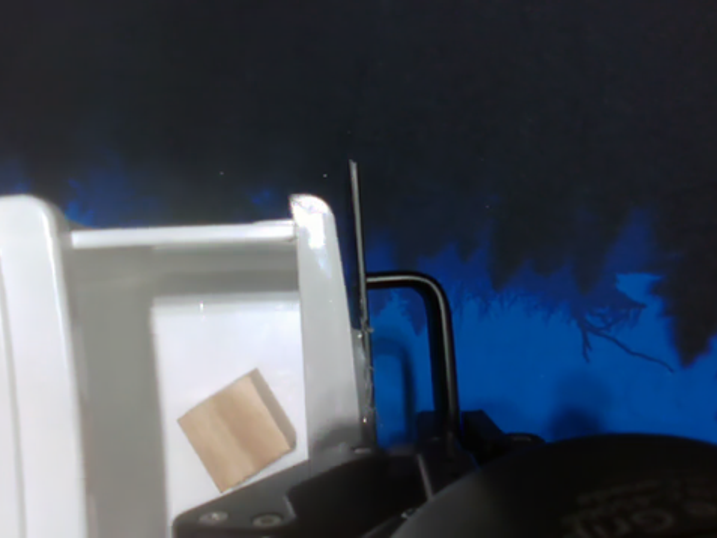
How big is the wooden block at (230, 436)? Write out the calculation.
Real span ≈ 3.3 cm
Edges: (198, 456), (280, 406)
Apparent span = √((280 − 198)² + (456 − 406)²) = 96 px
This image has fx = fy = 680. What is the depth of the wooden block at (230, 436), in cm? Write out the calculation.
Depth = focal length × real span ÷ apparent span = 680 × 3.3 ÷ 96 = 23.4 cm
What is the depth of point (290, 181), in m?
0.379
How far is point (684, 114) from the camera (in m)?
0.381
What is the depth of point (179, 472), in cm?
26.4
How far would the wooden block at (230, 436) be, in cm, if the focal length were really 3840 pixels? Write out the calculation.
Depth = focal length × real span ÷ apparent span = 3840 × 3.3 ÷ 96 = 132.0 cm
